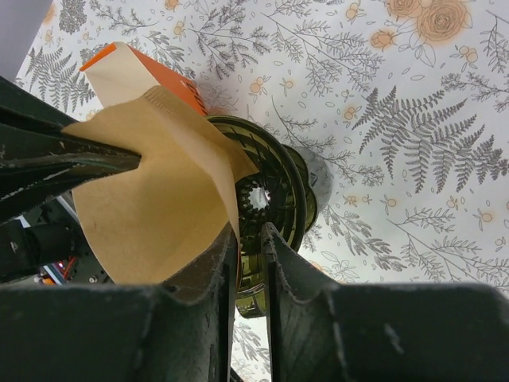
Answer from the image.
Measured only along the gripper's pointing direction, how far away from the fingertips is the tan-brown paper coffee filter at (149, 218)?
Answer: The approach-axis offset between the TCP and the tan-brown paper coffee filter at (149, 218) is 2.7 cm.
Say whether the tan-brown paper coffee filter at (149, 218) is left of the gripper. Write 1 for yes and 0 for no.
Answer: 1
